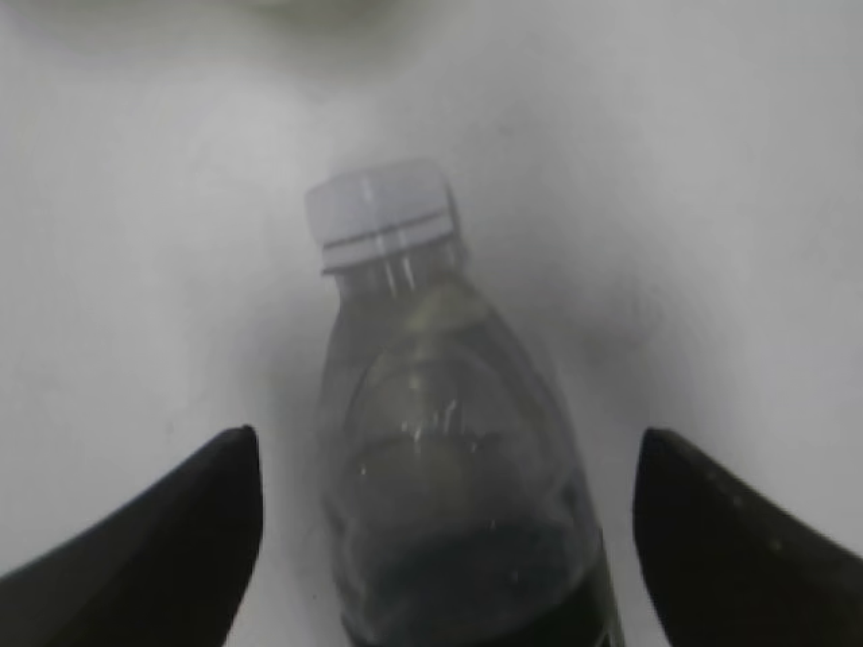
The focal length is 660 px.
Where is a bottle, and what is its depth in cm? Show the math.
Location: (460, 471)
Opposite edges: (319, 442), (551, 396)
Size in the image = sqrt((551 - 319)**2 + (442 - 396)**2) = 237 px
True size ~ 6.4 cm
Depth = focal length * true size / size in the image = 660 * 6.4 / 237 = 17.8 cm
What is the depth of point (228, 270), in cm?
17.3
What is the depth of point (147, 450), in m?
0.18
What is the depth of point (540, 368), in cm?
18.2
